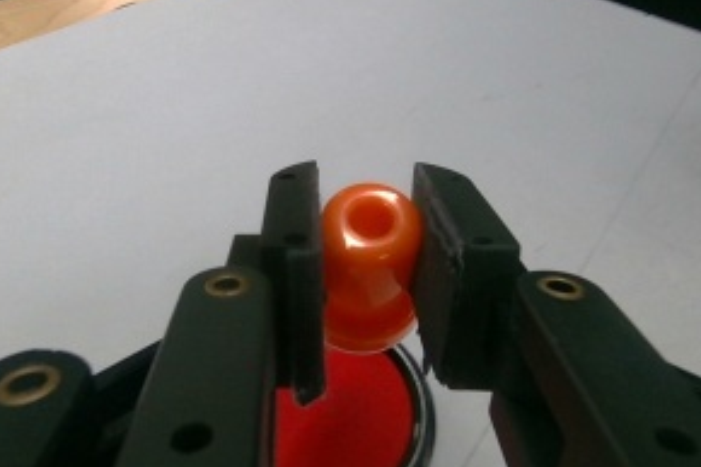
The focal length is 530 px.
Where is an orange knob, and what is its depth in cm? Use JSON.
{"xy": [368, 216], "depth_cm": 9.8}
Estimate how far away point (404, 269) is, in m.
0.098
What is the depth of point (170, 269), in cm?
18.8
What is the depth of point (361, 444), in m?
0.141
